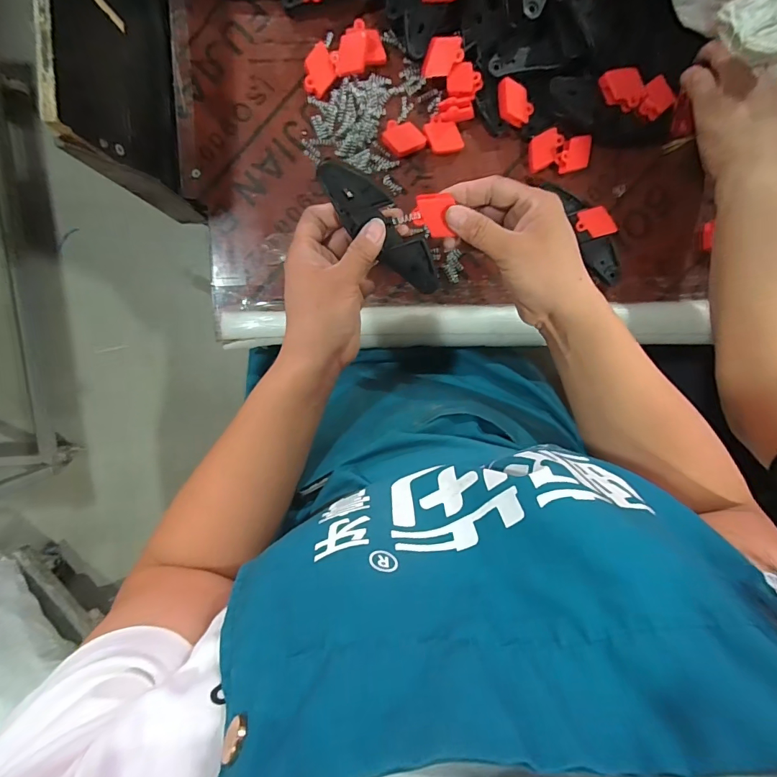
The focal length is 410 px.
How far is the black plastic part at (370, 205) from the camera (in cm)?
31.6
